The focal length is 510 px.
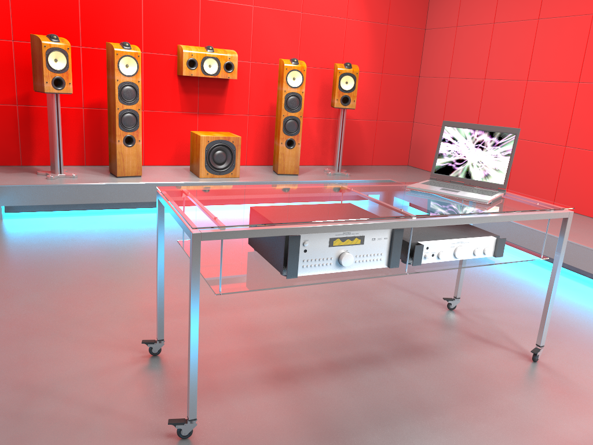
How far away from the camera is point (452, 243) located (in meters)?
1.90

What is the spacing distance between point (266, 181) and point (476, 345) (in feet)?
8.33

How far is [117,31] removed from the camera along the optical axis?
14.3ft

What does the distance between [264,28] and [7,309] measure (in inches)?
139

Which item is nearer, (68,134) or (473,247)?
(473,247)

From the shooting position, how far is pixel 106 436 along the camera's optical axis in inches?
62.5

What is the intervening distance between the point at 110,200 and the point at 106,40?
1.44m

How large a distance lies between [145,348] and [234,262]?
645mm

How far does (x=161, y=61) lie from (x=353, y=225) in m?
3.55

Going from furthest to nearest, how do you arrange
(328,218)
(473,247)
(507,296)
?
1. (507,296)
2. (473,247)
3. (328,218)

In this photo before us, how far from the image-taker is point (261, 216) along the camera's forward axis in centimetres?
158

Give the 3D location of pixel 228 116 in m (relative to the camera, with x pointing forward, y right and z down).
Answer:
(4.96, -0.66, -1.02)

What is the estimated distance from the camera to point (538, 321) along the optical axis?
2646 millimetres

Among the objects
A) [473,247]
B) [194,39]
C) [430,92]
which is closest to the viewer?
[473,247]

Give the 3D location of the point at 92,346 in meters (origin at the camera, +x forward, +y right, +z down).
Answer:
(2.10, -0.83, 0.50)

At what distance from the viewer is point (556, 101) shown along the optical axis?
13.8 ft

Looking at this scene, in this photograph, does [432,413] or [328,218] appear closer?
[328,218]

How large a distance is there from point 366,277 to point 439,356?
28.8 inches

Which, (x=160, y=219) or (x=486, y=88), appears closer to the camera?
(x=160, y=219)

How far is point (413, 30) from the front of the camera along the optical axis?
5556 mm

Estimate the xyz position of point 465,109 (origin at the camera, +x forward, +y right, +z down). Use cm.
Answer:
(513, 169, -113)

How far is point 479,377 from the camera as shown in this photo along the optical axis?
208cm

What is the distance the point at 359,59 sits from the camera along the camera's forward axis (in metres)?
5.38
